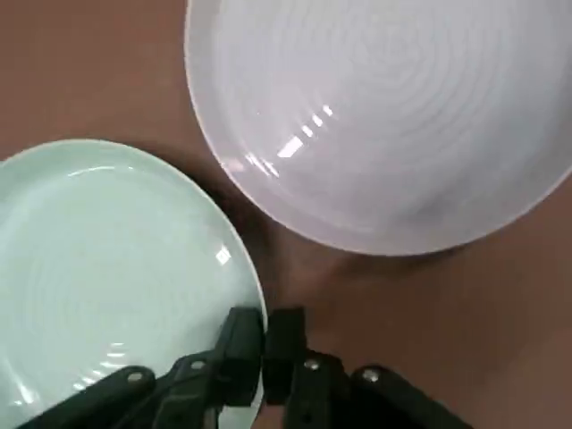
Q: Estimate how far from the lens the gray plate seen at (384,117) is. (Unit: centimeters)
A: I'd estimate 16.7 centimeters.
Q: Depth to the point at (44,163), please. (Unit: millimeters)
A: The depth is 170 millimeters.
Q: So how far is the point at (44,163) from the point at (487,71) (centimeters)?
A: My estimate is 21.8 centimeters.
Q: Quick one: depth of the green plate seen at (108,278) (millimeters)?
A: About 190 millimeters from the camera.
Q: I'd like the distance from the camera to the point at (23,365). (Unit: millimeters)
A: The camera is 199 millimeters from the point at (23,365).
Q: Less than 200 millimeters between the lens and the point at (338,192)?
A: Yes.
